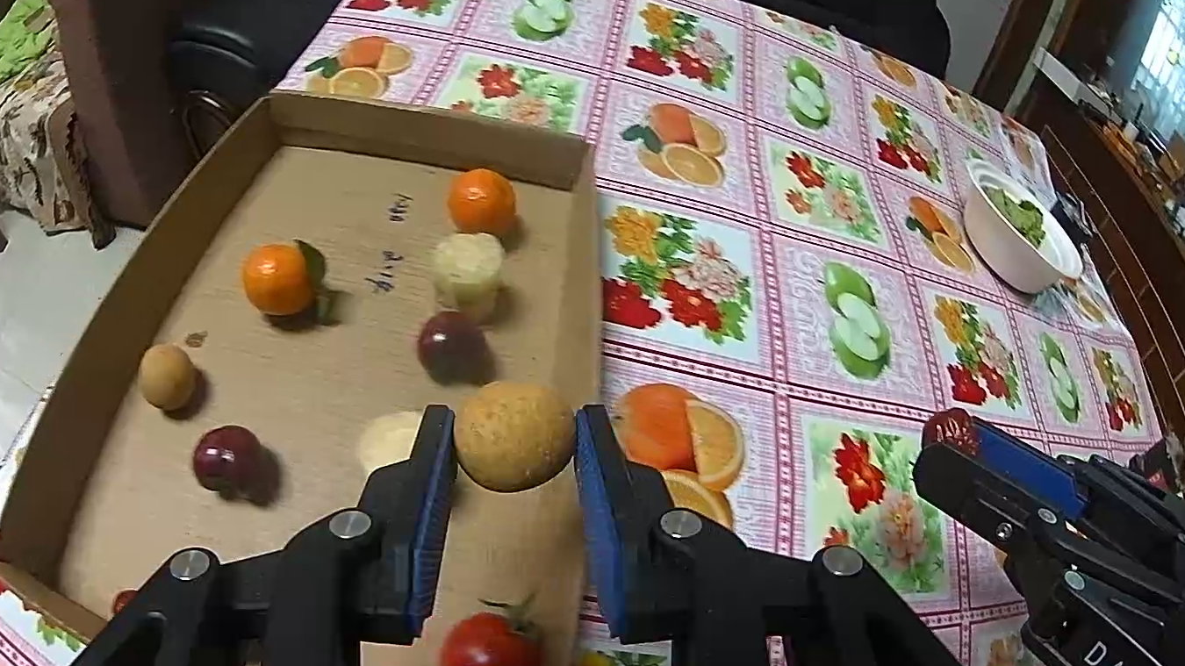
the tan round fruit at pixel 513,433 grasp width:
26 mm
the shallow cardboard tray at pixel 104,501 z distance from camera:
165 mm
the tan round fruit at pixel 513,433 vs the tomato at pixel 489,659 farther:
the tomato
